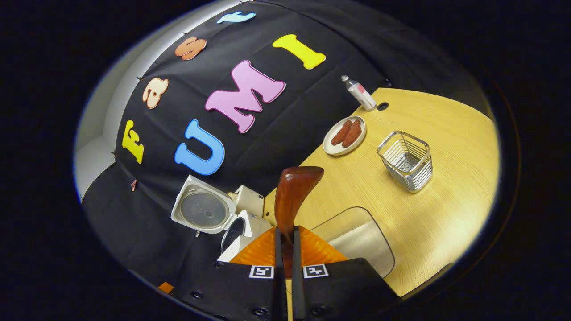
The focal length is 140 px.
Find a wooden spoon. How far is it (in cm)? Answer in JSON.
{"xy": [292, 196], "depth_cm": 10.1}
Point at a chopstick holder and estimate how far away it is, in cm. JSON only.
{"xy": [406, 162], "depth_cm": 22.2}
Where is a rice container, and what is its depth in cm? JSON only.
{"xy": [206, 208], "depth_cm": 45.4}
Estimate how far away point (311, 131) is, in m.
0.73
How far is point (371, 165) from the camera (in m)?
0.35
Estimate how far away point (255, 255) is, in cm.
8.0
